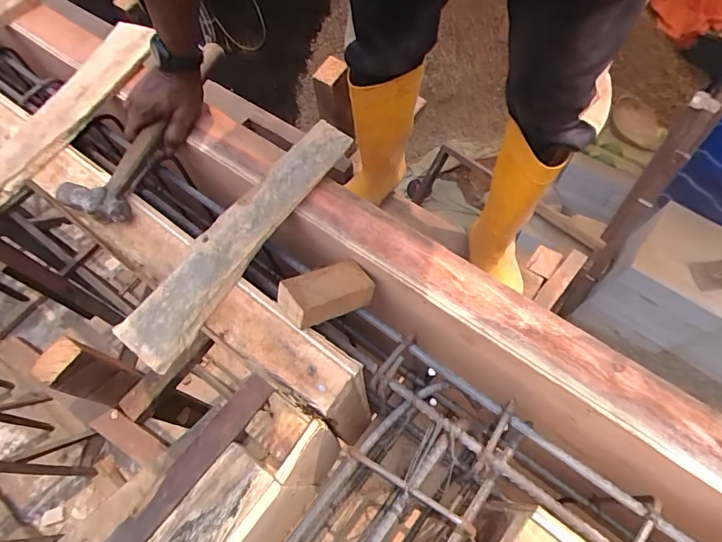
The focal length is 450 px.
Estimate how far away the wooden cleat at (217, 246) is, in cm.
53.6
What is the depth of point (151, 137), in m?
0.58
